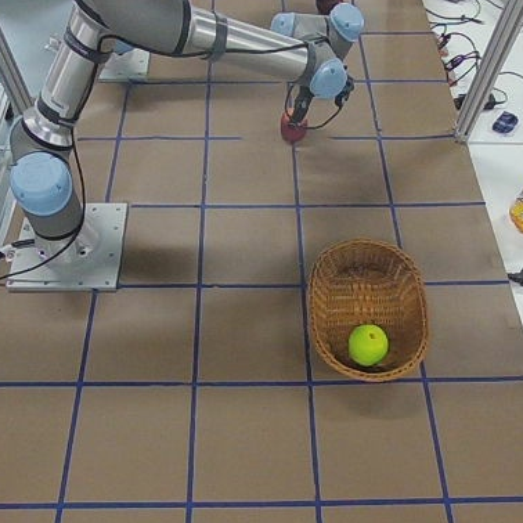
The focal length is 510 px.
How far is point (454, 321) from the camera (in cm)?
112.7
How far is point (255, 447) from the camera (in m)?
0.998
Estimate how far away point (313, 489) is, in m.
0.956
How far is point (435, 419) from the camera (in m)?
1.020
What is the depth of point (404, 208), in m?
1.293
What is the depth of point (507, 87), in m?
1.634
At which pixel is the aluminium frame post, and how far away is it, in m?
(516, 13), 1.101 m
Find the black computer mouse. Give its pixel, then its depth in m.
(507, 122), 1.522 m
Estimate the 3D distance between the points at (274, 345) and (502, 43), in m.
0.862
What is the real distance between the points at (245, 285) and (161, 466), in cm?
44.1
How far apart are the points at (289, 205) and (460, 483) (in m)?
0.744
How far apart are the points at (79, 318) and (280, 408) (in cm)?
48.9
